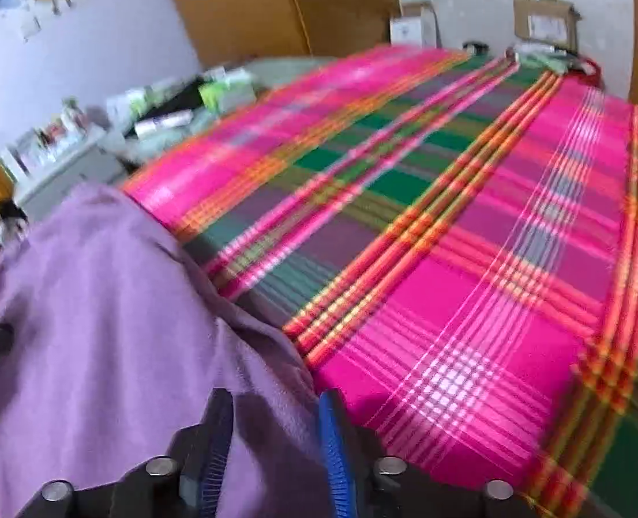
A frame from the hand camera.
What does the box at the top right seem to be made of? It seems to be made of cardboard.
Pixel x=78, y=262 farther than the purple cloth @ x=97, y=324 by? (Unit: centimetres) 5.2 centimeters
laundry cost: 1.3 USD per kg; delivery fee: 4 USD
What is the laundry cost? The laundry cost is 1.3 USD per kg.
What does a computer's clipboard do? It temporarily holds copied or cut data so it can be pasted elsewhere.
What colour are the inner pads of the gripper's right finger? The inner pad of the right finger is blue.
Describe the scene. A gripper is near a plain purple cloth, beside a large surface covered in bright plaid fabric. Assorted items and boxes sit around the far edges, in front of pale walls and a brown wooden-looking panel.
